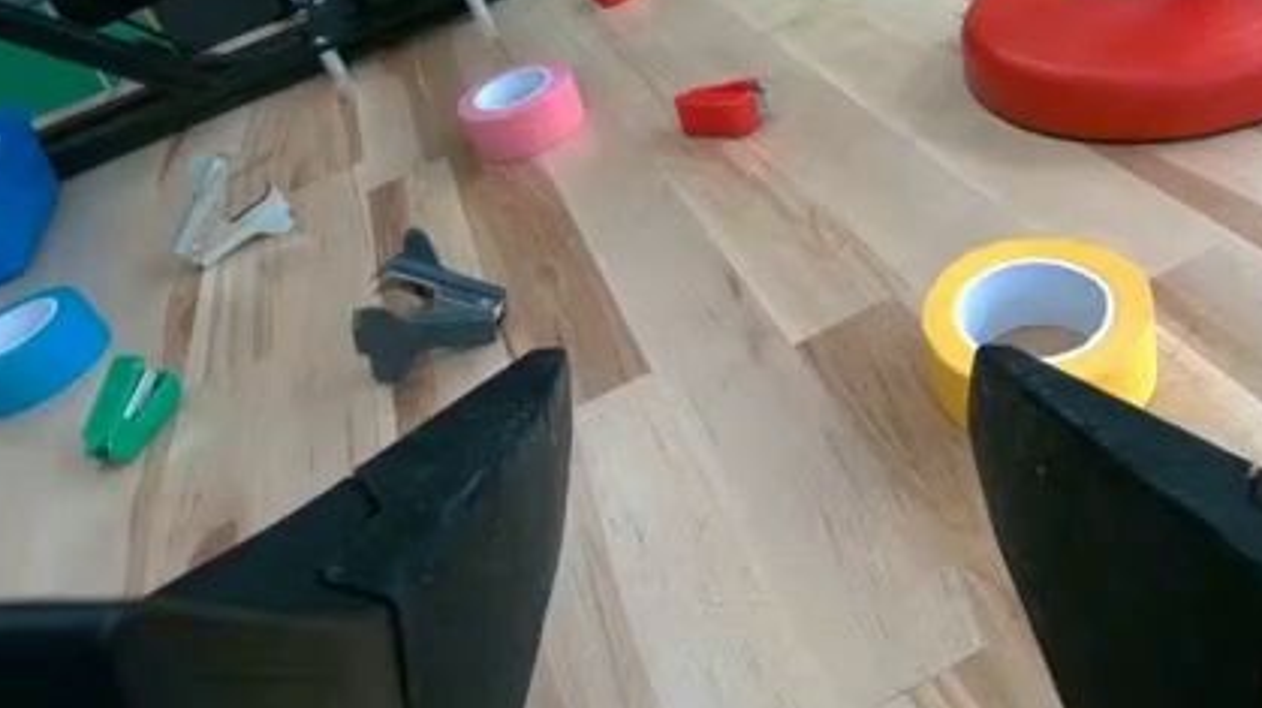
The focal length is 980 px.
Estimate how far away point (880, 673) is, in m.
0.221
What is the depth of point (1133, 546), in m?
0.075
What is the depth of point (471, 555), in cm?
7.1
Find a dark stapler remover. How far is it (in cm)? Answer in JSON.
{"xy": [432, 311], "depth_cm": 36.7}
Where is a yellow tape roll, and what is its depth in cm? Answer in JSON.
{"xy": [1040, 317], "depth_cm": 28.0}
